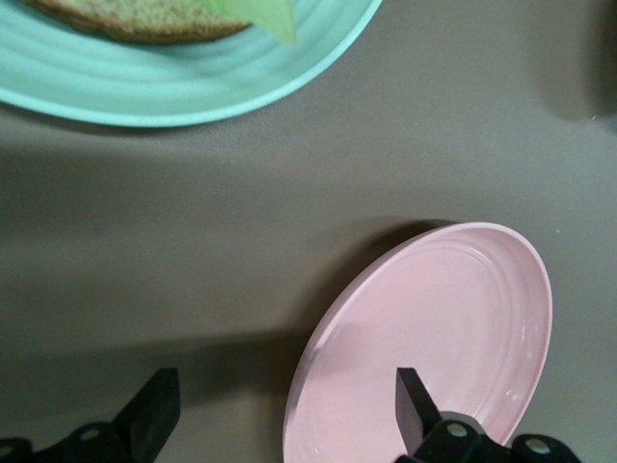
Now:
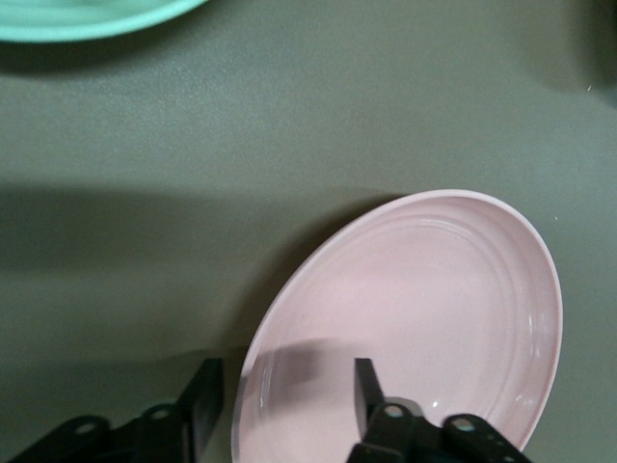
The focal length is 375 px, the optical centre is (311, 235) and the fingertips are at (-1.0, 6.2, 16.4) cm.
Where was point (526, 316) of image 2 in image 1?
[520, 326]
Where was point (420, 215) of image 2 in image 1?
[449, 242]
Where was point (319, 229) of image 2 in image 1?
[361, 248]
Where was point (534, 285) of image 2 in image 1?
[530, 301]
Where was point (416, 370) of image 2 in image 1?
[429, 369]
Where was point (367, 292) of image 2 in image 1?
[399, 304]
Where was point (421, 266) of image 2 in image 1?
[444, 282]
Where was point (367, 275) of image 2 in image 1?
[400, 290]
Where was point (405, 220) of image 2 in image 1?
[433, 247]
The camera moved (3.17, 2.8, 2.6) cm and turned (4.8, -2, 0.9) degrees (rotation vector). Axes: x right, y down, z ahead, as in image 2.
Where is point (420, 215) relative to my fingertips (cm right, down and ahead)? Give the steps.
Same point in image 1: (449, 242)
Lens distortion: small
With the camera's turn undone = (449, 242) rotated by (-4.8, 2, -0.9) degrees = (465, 272)
Shift in y = 272 - 215 = 57 px
Pixels from centre = 272 - 235 = 37 px
Depth = (focal length * move down - pixels from centre * move ahead) / shift = (375 * 2.8 - 37 * 2.6) / 57 = (1050 - 96.2) / 57 = 953.8 / 57 = 16.7 cm
Right of the camera = (x - centre x) * depth / focal length = (420 - 311) * 16.7 / 375 = 4.9 cm
Down from the camera = (y - centre y) * depth / focal length = (215 - 235) * 16.7 / 375 = -0.9 cm
Offset = (right, down, depth) - fingertips = (4.9, -0.9, 16.7) - (-1.0, 6.2, 16.4) = (5.9, -7.1, 0.3) cm
If I closed now, would that point be between the fingertips? no
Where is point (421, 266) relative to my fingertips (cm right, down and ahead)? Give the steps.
Same point in image 1: (444, 282)
Lens distortion: small
With the camera's turn undone = (444, 282) rotated by (-4.8, 2, -0.9) degrees = (462, 313)
Shift in y = 313 - 266 = 47 px
Pixels from centre = 313 - 235 = 78 px
Depth = (focal length * move down - pixels from centre * move ahead) / shift = (375 * 2.8 - 78 * 2.6) / 47 = (1050 - 202.8) / 47 = 847.2 / 47 = 18.0 cm
Right of the camera = (x - centre x) * depth / focal length = (421 - 311) * 18.0 / 375 = 5.3 cm
Down from the camera = (y - centre y) * depth / focal length = (266 - 235) * 18.0 / 375 = 1.5 cm
Offset = (right, down, depth) - fingertips = (5.3, 1.5, 18.0) - (-1.0, 6.2, 16.4) = (6.3, -4.7, 1.6) cm
If I closed now, would that point be between the fingertips? no
